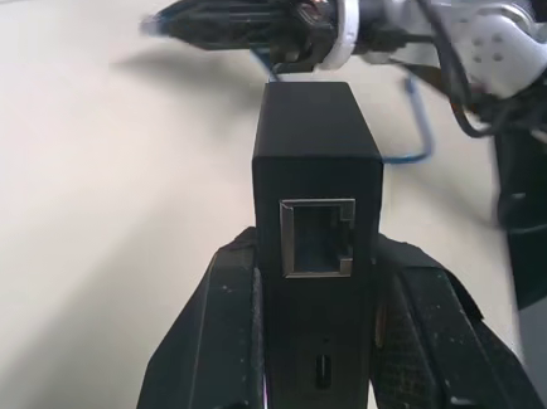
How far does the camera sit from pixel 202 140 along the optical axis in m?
0.298

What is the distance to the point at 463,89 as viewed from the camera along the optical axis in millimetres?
330

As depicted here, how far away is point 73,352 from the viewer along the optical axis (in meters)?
0.172

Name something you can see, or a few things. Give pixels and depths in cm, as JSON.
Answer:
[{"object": "small black box", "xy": [316, 185], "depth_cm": 7.5}]

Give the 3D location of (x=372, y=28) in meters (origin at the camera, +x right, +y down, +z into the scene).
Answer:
(0.063, -0.113, 0.316)

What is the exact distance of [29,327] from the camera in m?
0.170

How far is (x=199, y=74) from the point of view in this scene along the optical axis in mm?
354

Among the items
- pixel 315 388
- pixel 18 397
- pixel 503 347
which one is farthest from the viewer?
pixel 18 397

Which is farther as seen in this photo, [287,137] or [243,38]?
[243,38]

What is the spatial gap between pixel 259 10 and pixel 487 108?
0.174m

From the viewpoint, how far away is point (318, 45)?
0.312 metres

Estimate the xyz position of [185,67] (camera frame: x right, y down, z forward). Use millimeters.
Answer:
(-62, -98, 351)

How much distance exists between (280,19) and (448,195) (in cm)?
21.4

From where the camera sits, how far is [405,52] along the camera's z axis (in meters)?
0.332

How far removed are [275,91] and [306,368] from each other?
0.187 feet

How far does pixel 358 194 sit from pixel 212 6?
26.3 cm

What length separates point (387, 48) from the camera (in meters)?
0.328
